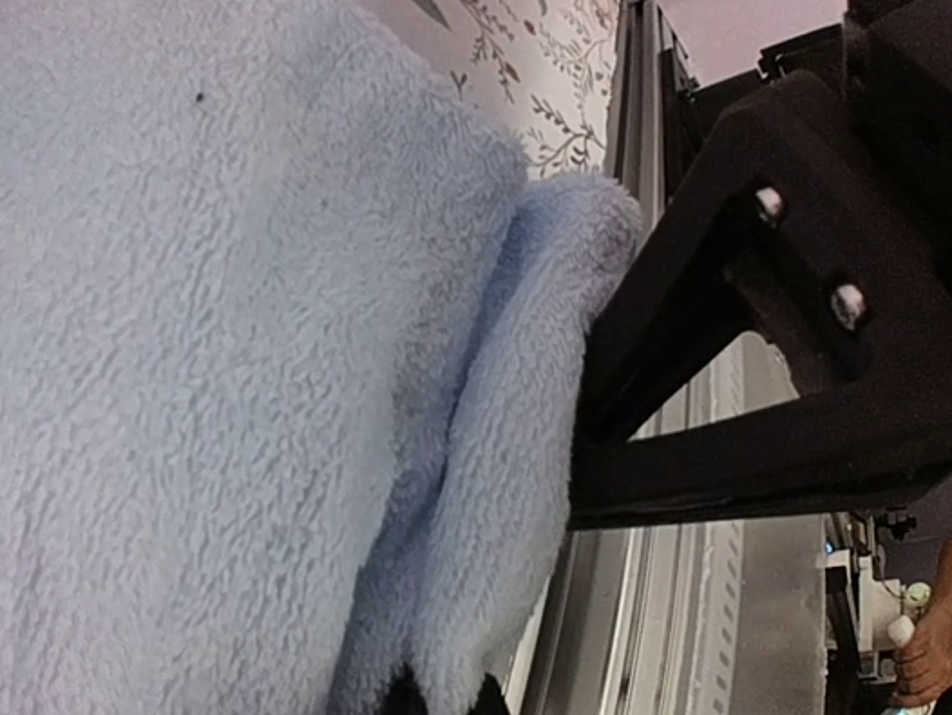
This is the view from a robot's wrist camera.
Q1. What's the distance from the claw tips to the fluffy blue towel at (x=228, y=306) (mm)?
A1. About 71 mm from the fluffy blue towel at (x=228, y=306).

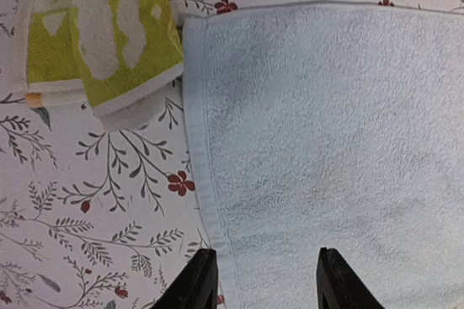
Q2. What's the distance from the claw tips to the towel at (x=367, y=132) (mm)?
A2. About 145 mm from the towel at (x=367, y=132).

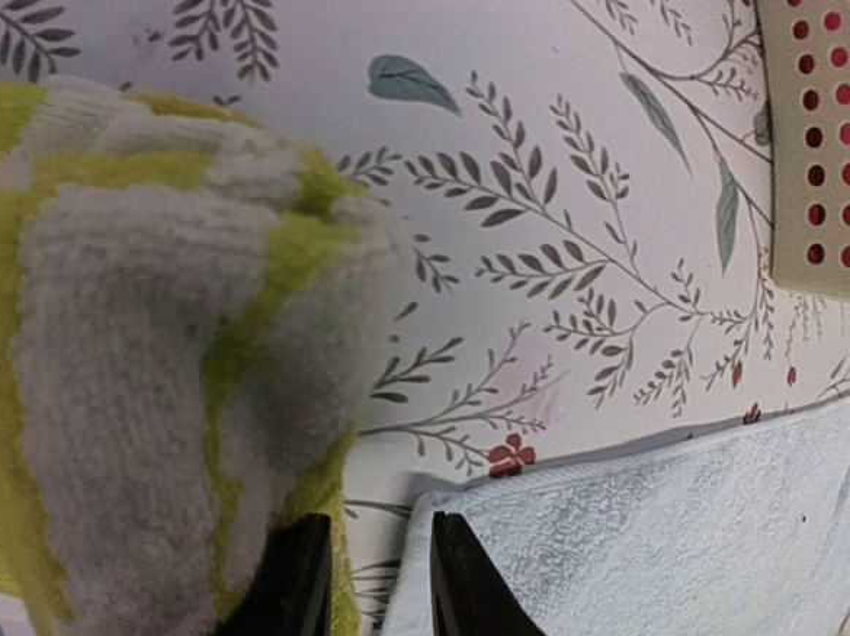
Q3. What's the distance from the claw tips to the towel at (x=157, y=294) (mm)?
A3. About 72 mm from the towel at (x=157, y=294).

